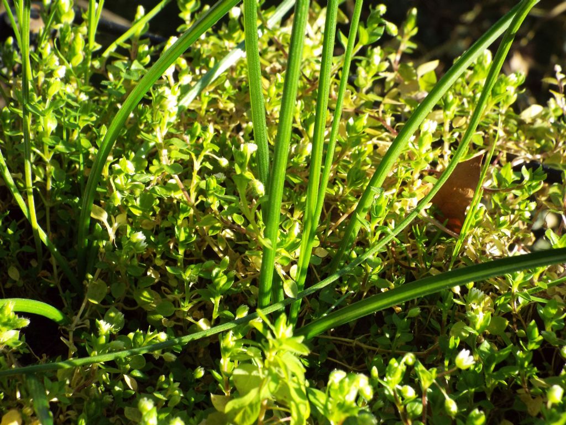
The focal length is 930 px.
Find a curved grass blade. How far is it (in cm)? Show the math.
Pixel: (474, 202)
Edges: (450, 267), (500, 118)
Span in the image = sqrt((500 - 450)**2 + (267 - 118)**2) = 157 px
Physical span ~ 5.5 cm
Depth = focal length * physical span / span in the image = 930 * 5.5 / 157 = 32.6 cm
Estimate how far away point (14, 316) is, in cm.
29.1
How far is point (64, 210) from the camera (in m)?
0.356
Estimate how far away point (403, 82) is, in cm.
41.6
